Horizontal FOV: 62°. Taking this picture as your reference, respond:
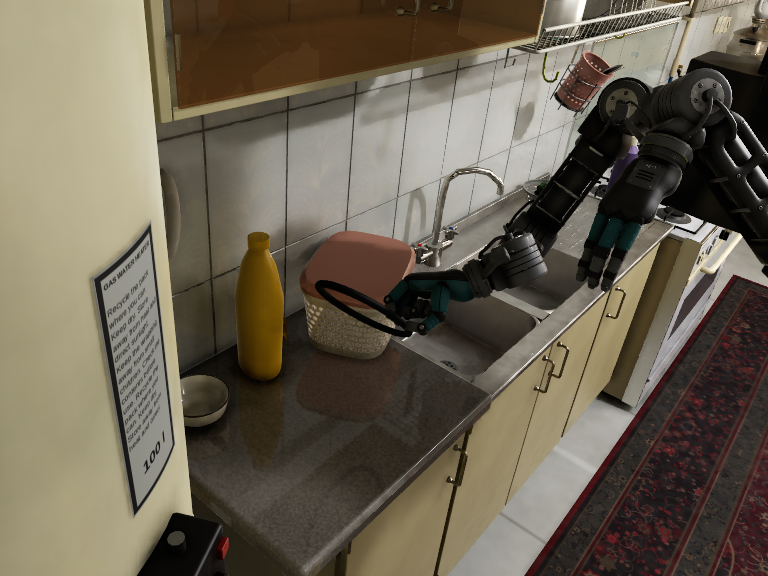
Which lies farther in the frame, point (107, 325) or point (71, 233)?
point (107, 325)

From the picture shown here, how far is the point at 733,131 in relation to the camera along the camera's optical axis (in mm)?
784

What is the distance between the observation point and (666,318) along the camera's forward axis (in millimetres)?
2348

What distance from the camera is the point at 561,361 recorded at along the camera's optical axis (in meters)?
1.800

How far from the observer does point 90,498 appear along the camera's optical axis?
48.2 centimetres

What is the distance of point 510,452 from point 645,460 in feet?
2.879

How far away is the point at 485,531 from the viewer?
204.1 cm

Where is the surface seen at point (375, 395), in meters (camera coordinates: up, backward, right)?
(-0.215, -1.290, -0.017)

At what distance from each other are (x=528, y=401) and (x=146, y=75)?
55.76 inches

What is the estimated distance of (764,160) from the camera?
31.45 inches

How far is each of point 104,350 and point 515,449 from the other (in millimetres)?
1514

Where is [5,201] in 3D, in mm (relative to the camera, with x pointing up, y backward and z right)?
(46, -342, -201)

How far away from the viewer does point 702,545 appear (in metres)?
2.069

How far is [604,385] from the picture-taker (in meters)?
2.509

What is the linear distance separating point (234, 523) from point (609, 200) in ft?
2.446

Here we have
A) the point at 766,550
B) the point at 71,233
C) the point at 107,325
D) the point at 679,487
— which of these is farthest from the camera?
the point at 679,487

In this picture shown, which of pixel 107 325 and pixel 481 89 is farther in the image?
pixel 481 89

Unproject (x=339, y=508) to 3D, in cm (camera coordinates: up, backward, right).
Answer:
(-36.0, -105.2, -7.3)

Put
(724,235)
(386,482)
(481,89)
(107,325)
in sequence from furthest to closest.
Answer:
(724,235)
(481,89)
(386,482)
(107,325)

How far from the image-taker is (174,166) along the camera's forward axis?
108.7 cm

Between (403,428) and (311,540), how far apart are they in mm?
296

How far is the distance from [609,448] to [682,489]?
274 millimetres

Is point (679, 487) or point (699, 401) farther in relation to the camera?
point (699, 401)
